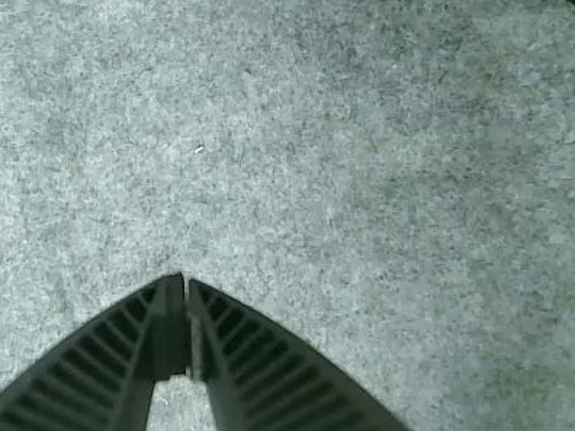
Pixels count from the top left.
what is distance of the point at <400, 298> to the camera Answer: Depth: 25.8 cm.
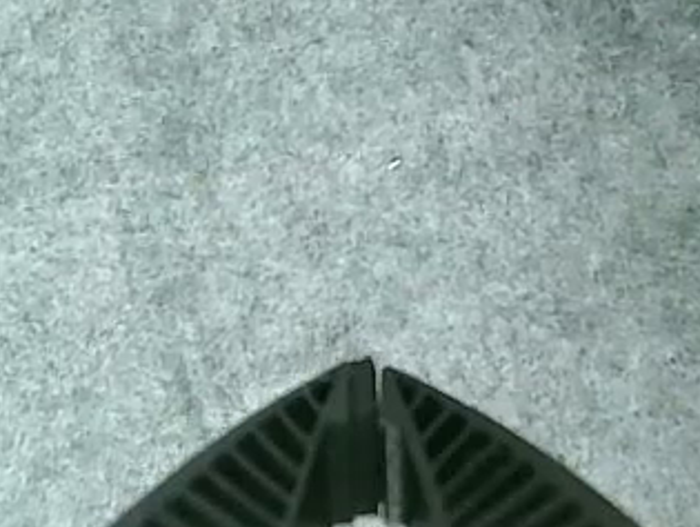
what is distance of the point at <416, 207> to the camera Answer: Depth: 25.0 cm.
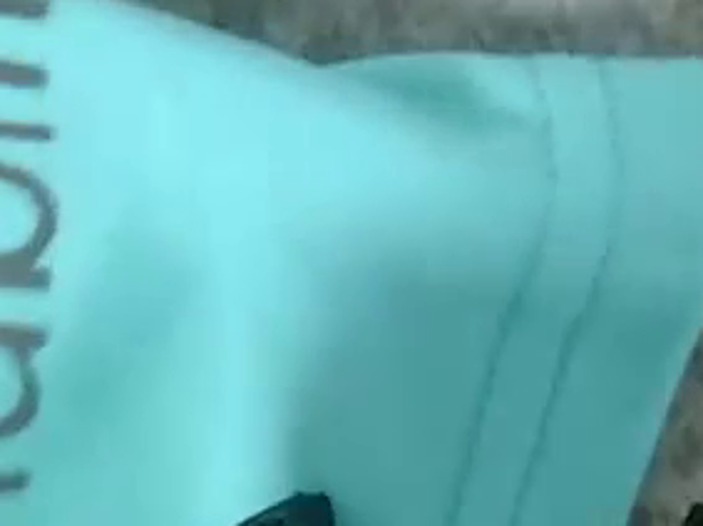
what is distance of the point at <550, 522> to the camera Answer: Depth: 12.1 cm.
